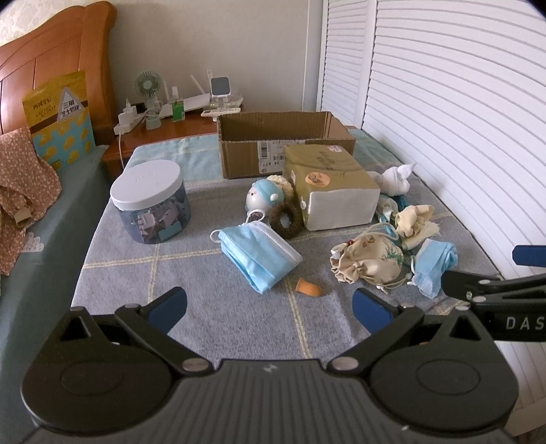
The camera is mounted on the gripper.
In camera coordinates, the surface at (167, 346) has a depth of 2.6 in.
How much farther the surface at (307, 198) is than the surface at (246, 308) from the camera: 1.9 in.
The distance of the surface at (246, 308) from the surface at (167, 346) is about 7.0 in.
Between the surface at (245, 61) and the surface at (394, 65), the object deeper in the scene is the surface at (245, 61).
